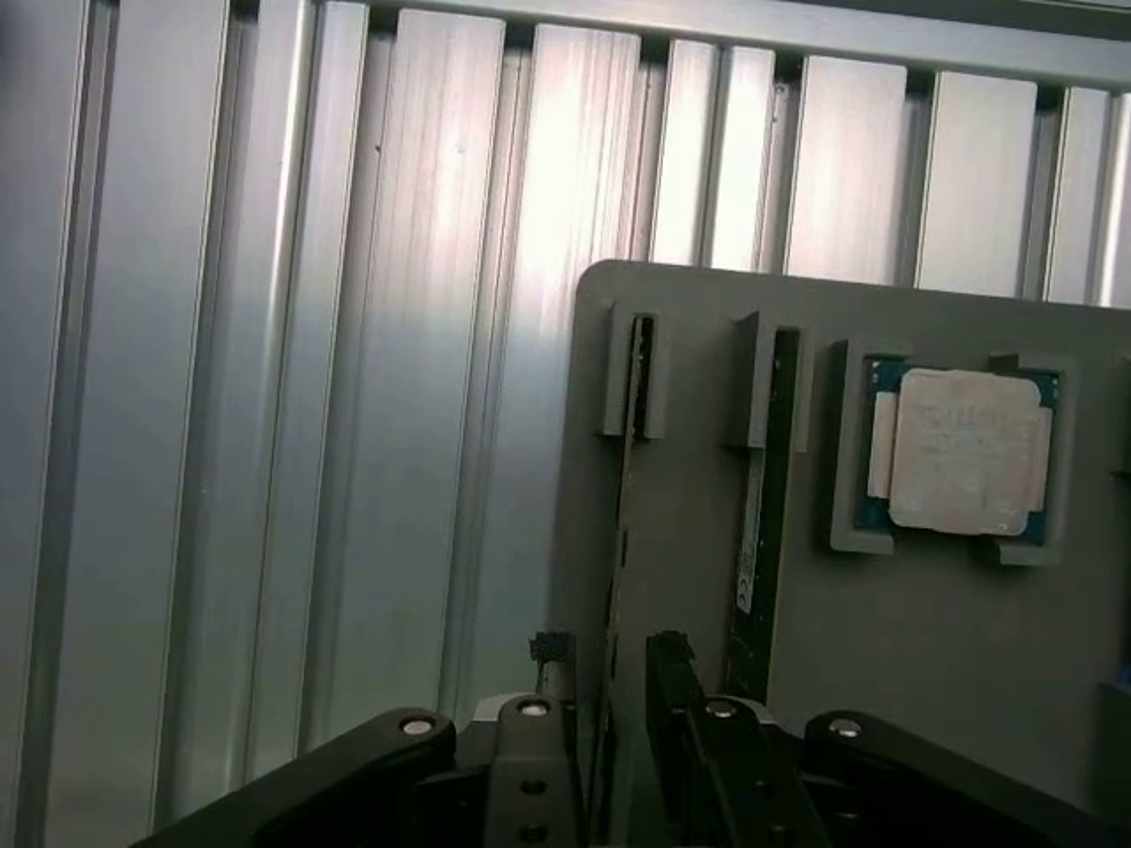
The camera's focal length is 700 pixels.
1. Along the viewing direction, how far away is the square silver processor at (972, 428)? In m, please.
It's roughly 0.184 m from the lens.
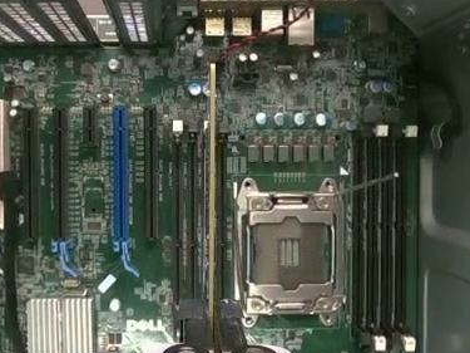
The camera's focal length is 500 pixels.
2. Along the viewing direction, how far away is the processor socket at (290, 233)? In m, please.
It's roughly 0.339 m from the lens.
